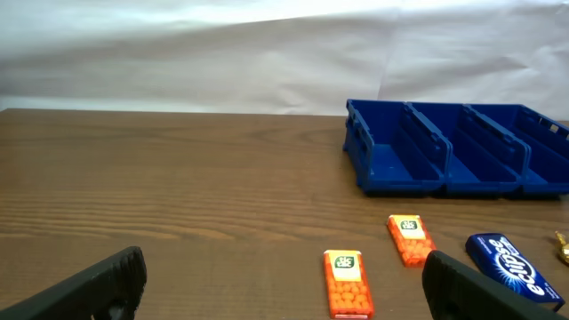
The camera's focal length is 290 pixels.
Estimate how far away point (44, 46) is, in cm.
55.1
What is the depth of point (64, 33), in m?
0.539
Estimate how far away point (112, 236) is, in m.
0.320
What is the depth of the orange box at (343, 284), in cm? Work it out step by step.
Actual span ≈ 3.8 cm
Opposite edges: (327, 287), (367, 282)
Span in the image = sqrt((367 - 327)^2 + (287 - 282)^2) = 40 px
Depth = focal length * actual span / span in the image = 290 * 3.8 / 40 = 27.6 cm
